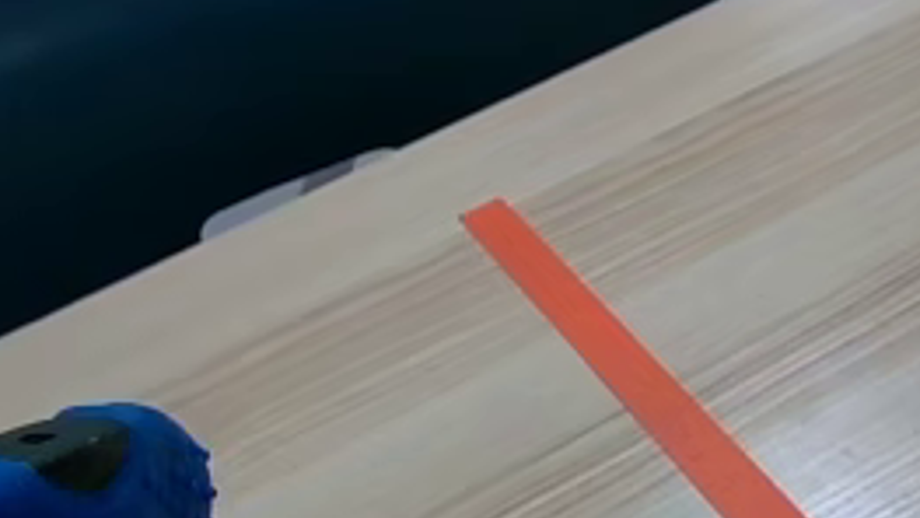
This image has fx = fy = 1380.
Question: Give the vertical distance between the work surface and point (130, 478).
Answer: roughly 25.3 centimeters

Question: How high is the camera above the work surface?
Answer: roughly 32.3 centimeters

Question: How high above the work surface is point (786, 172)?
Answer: roughly 0.0 centimeters

